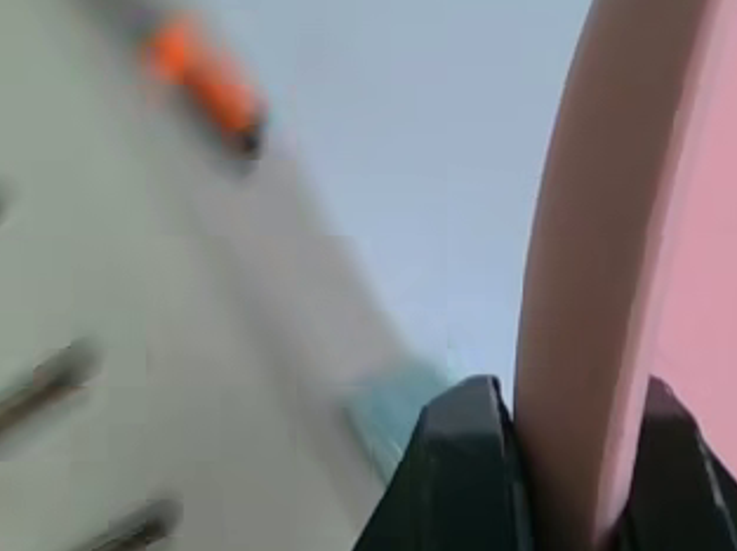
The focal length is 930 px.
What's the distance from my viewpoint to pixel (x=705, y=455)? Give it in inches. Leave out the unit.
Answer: 2.9
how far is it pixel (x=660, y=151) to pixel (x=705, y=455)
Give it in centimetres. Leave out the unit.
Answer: 2.5
